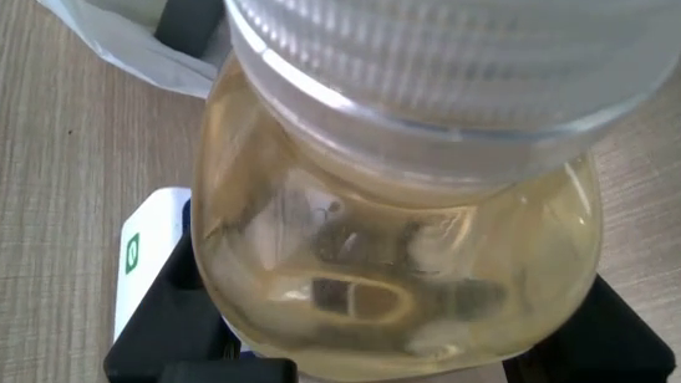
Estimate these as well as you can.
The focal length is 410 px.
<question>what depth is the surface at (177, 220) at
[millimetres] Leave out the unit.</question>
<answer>178</answer>
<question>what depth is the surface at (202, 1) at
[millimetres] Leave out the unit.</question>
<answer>267</answer>
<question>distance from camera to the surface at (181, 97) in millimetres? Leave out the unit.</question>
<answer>285</answer>
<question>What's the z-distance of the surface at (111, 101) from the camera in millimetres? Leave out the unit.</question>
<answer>248</answer>
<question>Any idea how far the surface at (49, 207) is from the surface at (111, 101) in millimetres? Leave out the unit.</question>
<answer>82</answer>
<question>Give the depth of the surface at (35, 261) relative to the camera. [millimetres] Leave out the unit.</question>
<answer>184</answer>
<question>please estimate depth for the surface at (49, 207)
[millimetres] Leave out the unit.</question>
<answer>198</answer>
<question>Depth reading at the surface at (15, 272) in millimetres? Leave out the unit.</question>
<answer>177</answer>
